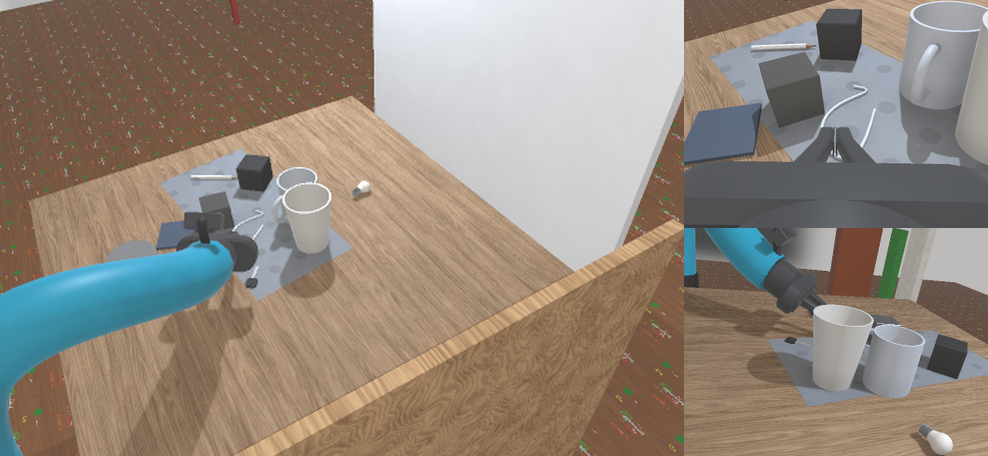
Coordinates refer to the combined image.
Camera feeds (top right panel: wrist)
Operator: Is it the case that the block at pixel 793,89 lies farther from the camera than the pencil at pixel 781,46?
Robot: nope
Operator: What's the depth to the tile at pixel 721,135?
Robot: approximately 9.1 in
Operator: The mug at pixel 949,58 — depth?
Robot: approximately 7.9 in
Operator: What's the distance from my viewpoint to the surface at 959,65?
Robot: approximately 8.1 in
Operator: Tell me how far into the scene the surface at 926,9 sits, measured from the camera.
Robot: approximately 9.4 in
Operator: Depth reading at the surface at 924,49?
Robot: approximately 8.2 in
